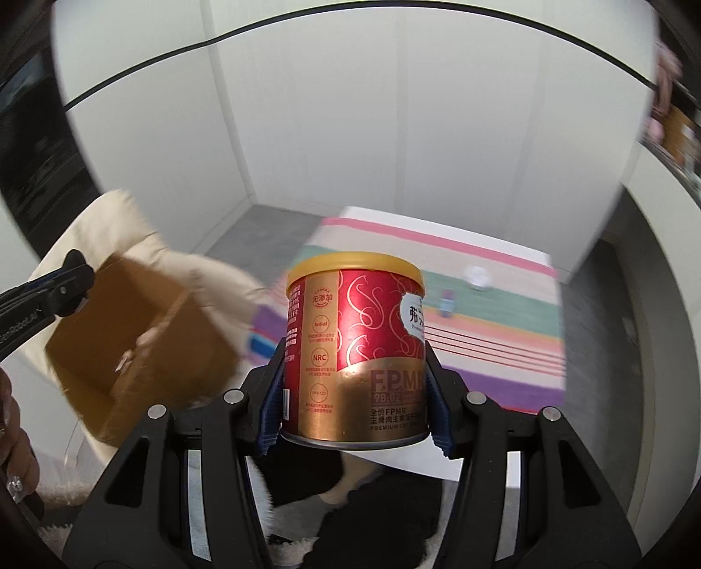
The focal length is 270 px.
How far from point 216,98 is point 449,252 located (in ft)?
4.264

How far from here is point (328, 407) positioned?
78 millimetres

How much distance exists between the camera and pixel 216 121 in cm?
108.1

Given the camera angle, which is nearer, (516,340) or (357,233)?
(516,340)

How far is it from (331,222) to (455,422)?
63.1 centimetres

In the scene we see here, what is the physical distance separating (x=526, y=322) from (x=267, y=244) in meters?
1.199

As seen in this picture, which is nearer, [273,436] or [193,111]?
[273,436]

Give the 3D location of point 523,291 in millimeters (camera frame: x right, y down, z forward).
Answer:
(366, 20, 493)

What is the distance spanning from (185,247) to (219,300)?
922mm

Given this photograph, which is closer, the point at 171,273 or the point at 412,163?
the point at 171,273

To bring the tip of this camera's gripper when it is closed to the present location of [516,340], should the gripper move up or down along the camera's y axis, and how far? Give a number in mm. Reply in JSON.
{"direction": "down", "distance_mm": 71}

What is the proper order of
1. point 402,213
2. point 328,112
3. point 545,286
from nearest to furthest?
point 545,286 → point 328,112 → point 402,213

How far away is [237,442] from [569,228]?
126.2cm

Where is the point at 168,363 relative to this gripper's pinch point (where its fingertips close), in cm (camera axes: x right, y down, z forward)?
(-24.7, 7.3, 16.0)

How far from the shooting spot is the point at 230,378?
0.439 m

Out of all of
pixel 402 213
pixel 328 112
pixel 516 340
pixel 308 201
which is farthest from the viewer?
pixel 308 201

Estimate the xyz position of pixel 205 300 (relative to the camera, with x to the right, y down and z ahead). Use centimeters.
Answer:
(-30.8, 3.9, 50.6)

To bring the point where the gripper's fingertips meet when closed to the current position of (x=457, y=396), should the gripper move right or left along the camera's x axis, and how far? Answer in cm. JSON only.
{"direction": "right", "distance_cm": 3.4}

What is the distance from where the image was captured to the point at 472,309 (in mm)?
479

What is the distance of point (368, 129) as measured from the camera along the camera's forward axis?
92.3cm

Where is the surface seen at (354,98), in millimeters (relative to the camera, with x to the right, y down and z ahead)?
(9, -684, 835)

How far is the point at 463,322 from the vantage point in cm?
46.3

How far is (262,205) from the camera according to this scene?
151.5 cm

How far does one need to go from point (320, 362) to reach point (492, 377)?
417mm

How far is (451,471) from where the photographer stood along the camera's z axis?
1.005 feet

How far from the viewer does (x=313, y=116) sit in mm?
949

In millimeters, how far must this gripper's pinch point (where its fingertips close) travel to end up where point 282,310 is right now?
395
